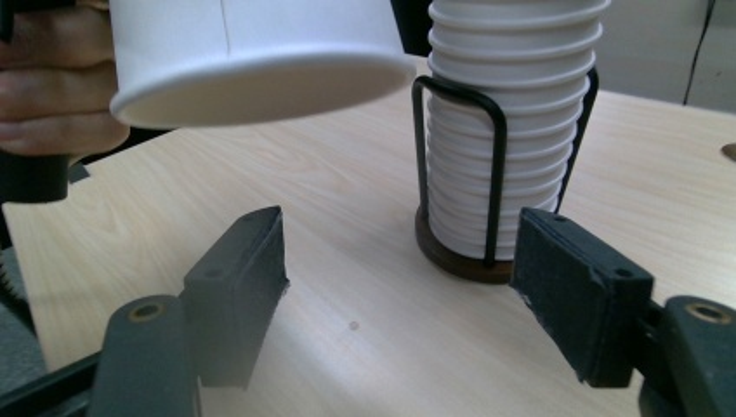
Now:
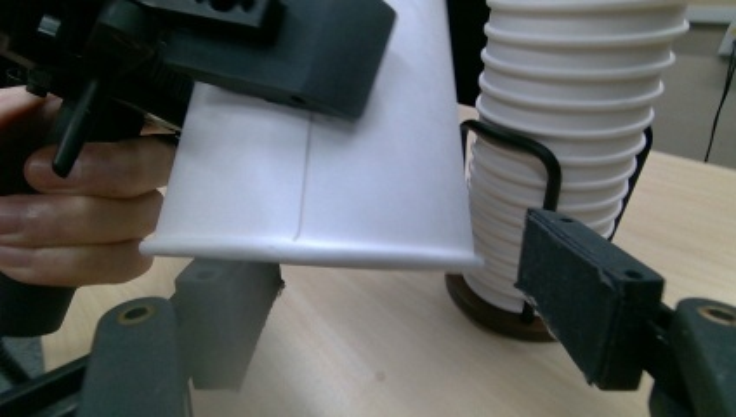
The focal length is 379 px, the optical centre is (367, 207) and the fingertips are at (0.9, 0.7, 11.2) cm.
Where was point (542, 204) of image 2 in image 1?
[492, 154]
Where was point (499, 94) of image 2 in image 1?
[446, 49]
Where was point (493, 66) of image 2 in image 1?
[439, 21]
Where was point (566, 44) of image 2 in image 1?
out of view
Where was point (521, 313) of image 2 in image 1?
[484, 258]
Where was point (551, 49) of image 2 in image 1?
[489, 1]
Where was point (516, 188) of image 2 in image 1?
[467, 140]
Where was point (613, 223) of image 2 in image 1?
[565, 165]
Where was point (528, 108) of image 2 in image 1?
[473, 61]
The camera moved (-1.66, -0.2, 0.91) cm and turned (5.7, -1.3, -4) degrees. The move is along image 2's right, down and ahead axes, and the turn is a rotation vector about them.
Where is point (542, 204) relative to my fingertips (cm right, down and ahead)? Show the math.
Match in image 1: (492, 154)
Lens distortion: small
With the camera's turn undone = (492, 154) rotated by (-5.7, 1.3, 4) degrees = (503, 201)
Shift in x = 503 - 542 = -39 px
Pixels from centre = 503 - 367 = 136 px
Depth = (focal length · move right - pixels from centre · move ahead) / shift = (379 · (-1.66) - 136 · 0.91) / (-39) = (-629.14 - 123.76) / (-39) = -752.9 / (-39) = 19.3 cm
Right of the camera = (x - centre x) · depth / focal length = (542 - 367) · 19.3 / 379 = 8.9 cm
Down from the camera = (y - centre y) · depth / focal length = (204 - 207) · 19.3 / 379 = -0.2 cm
Offset = (right, down, depth) - fingertips = (8.9, -0.2, 19.3) - (0.9, 0.7, 11.2) = (8.0, -0.9, 8.1) cm
Between the fingers? no
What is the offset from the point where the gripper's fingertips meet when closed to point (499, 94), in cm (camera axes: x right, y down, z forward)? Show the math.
Match in image 1: (446, 49)
Lens distortion: small
With the camera's turn undone = (446, 49) rotated by (-5.7, 1.3, 4) degrees = (461, 97)
Shift in x = 461 - 499 = -38 px
Pixels from centre = 461 - 367 = 94 px
Depth = (focal length · move right - pixels from centre · move ahead) / shift = (379 · (-1.66) - 94 · 0.91) / (-38) = (-629.14 - 85.54) / (-38) = -714.68 / (-38) = 18.8 cm
Right of the camera = (x - centre x) · depth / focal length = (499 - 367) · 18.8 / 379 = 6.5 cm
Down from the camera = (y - centre y) · depth / focal length = (94 - 207) · 18.8 / 379 = -5.6 cm
Offset = (right, down, depth) - fingertips = (6.5, -5.6, 18.8) - (0.9, 0.7, 11.2) = (5.6, -6.3, 7.6) cm
Between the fingers? no
